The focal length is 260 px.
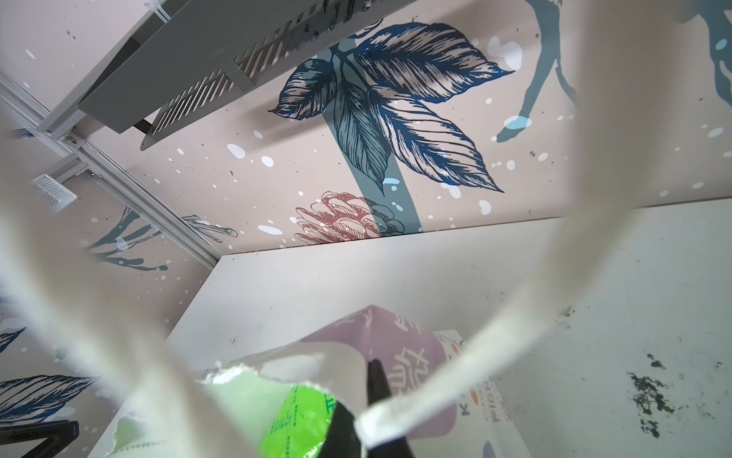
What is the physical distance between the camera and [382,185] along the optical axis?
1.481 feet

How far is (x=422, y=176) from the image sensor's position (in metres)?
0.418

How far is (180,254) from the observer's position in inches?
28.19

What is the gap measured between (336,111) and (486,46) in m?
0.205

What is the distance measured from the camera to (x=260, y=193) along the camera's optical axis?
54.8cm

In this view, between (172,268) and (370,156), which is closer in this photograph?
(370,156)

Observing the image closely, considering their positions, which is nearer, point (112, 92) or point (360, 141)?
point (112, 92)

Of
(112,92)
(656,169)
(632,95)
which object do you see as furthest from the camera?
(656,169)

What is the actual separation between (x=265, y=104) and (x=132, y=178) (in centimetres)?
45.9

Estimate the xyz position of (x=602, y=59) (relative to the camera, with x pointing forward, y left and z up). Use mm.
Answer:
(265, -247, 161)

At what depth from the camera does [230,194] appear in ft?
1.883

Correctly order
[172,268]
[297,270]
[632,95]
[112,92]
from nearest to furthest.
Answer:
1. [112,92]
2. [632,95]
3. [297,270]
4. [172,268]

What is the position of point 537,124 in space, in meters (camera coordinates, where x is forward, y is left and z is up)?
(0.323, -0.218, 0.119)

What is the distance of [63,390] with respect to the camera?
0.508m

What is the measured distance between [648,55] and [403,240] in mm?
362

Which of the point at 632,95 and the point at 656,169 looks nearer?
the point at 632,95

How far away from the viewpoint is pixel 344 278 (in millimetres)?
486

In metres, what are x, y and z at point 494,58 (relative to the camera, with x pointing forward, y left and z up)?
(0.288, -0.146, 0.176)

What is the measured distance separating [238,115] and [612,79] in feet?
1.642

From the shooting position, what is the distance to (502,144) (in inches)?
13.86

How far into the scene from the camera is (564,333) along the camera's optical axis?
289 mm

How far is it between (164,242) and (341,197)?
0.533 metres

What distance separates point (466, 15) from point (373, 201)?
285mm
